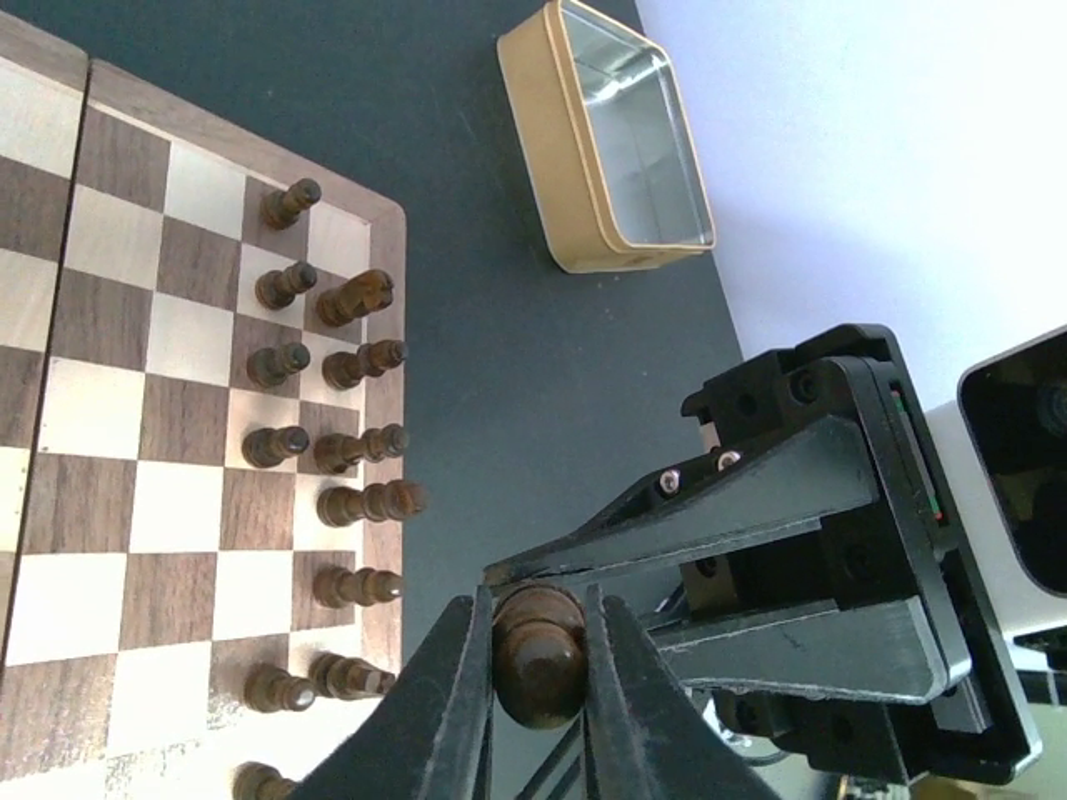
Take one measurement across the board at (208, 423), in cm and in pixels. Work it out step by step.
Real span: about 13.6 cm
Edge pixels: (19, 423), (385, 423)
Span in the image = 385 - 19 = 366 px
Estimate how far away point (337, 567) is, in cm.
26.9
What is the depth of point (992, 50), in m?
0.590
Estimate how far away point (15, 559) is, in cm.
18.9
